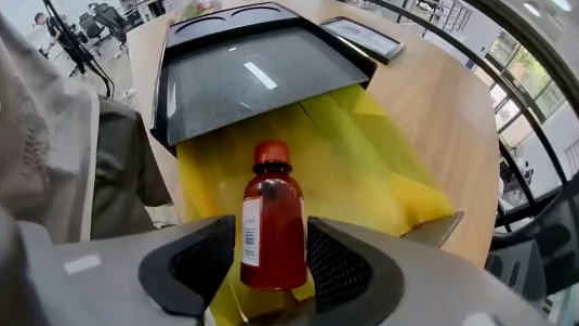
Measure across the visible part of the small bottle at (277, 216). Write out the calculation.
Actual span ≈ 3.8 cm
Opposite edges: (242, 216), (304, 216)
Apparent span = 304 − 242 = 62 px
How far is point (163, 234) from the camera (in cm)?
6.1
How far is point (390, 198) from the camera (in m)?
0.140
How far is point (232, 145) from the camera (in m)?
0.181
